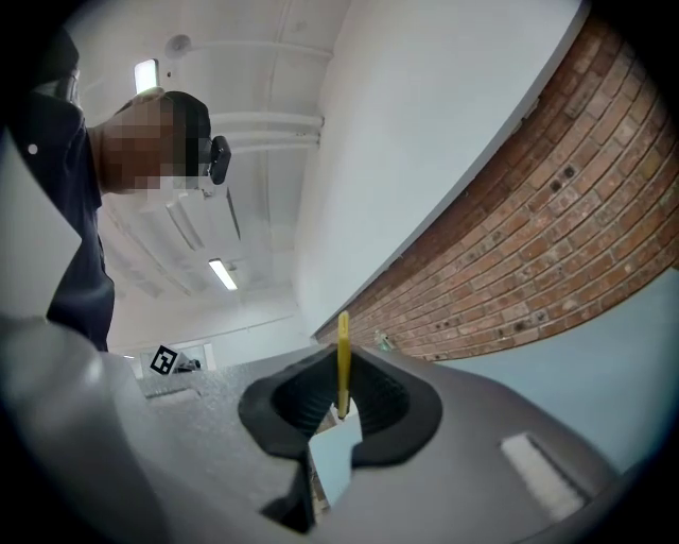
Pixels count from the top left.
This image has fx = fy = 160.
**Question:** Which is the far one, the point at (471, 194) or the utility knife at (342, 368)? Return JSON.
**Answer:** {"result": "point at (471, 194)"}

**Question:** Which is the closer of the two, the point at (491, 267) or the point at (283, 162)? Return JSON.
**Answer:** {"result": "point at (491, 267)"}

**Question:** Report the depth value at the point at (294, 320). Give it in m. Round it. Return JSON.
**Answer:** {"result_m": 3.7}

**Question:** What depth does the camera see the point at (298, 245) at? Give it in m. Round it. Return JSON.
**Answer:** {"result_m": 2.6}

**Question:** Need depth of the point at (418, 311) from the camera. Give it in m. Round it. Return JSON.
**Answer:** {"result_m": 0.9}

